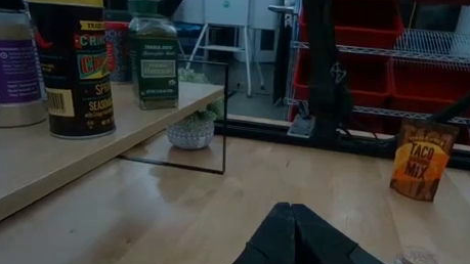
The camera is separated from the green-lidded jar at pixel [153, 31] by 32.0 cm.
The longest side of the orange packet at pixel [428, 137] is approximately 12.4 cm.
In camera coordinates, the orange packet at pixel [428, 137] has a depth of 49.3 cm.
